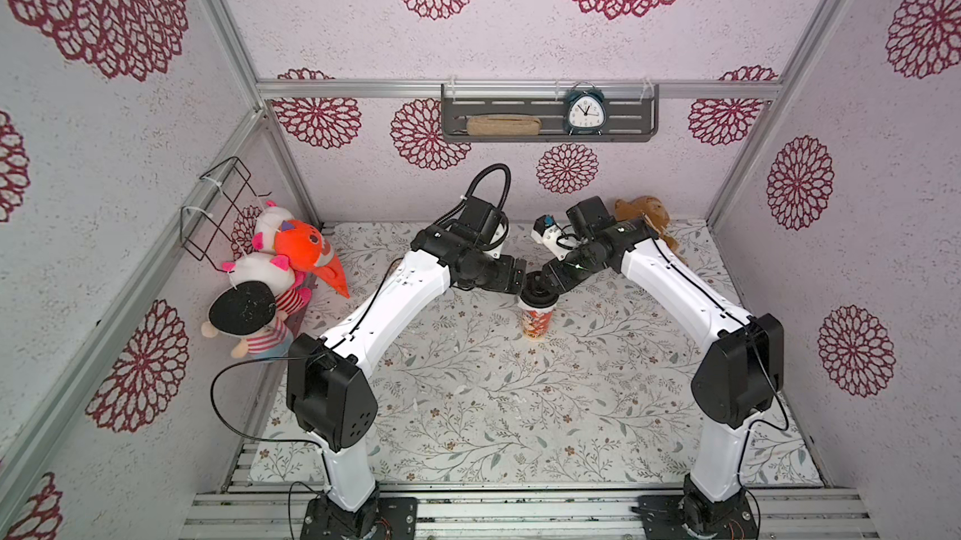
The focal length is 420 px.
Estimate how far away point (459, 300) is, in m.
1.070
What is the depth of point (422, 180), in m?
1.170
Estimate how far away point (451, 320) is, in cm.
102.9
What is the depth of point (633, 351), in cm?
97.7
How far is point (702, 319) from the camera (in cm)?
52.3
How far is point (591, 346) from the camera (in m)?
0.986
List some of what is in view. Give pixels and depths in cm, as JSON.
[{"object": "tan pouch on shelf", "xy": [484, 124], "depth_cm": 89.9}, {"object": "pink striped pig plush", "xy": [297, 298], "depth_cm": 96.9}, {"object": "teal alarm clock on shelf", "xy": [585, 107], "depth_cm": 91.4}]
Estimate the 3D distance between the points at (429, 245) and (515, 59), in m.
0.551
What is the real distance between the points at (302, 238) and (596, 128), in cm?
68.8
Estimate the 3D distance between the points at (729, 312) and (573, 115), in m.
0.570
